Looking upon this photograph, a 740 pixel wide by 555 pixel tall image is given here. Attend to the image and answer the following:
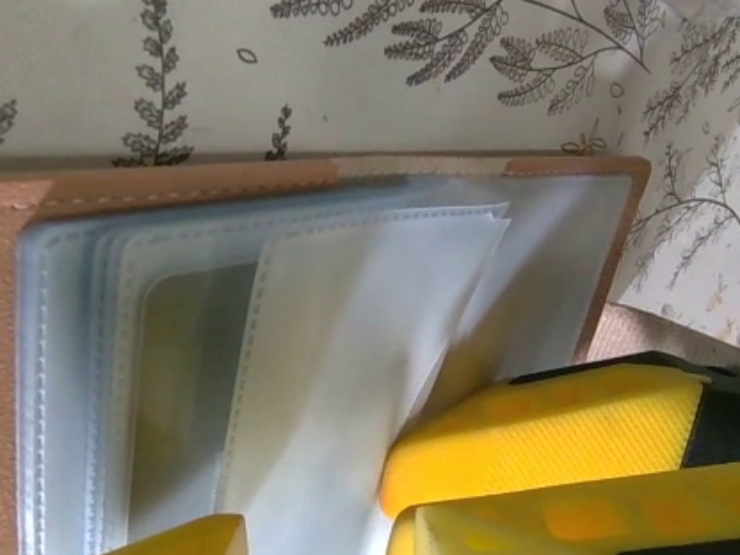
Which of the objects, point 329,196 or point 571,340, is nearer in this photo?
point 329,196

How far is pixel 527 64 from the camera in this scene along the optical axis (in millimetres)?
133

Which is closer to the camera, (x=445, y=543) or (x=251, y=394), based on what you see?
(x=445, y=543)

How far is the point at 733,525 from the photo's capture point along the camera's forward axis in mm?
94

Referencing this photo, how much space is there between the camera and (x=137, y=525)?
3.83 inches

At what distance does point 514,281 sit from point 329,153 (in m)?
0.061

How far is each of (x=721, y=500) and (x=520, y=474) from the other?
0.136 ft

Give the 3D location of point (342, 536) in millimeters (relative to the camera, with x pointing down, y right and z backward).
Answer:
(52, -6, -138)

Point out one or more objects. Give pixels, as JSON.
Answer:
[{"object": "clear sleeve", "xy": [331, 345]}]

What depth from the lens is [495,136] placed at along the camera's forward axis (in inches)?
5.29

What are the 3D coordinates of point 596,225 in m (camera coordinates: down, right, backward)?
(-0.012, 0.053, -0.168)

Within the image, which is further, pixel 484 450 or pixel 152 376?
pixel 484 450

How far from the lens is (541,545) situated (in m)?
0.079

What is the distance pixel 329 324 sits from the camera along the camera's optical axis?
0.362ft

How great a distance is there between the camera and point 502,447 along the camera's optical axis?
13.5 centimetres

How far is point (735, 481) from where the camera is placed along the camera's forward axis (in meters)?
0.105

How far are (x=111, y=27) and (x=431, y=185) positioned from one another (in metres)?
0.059

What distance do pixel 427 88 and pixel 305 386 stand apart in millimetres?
53
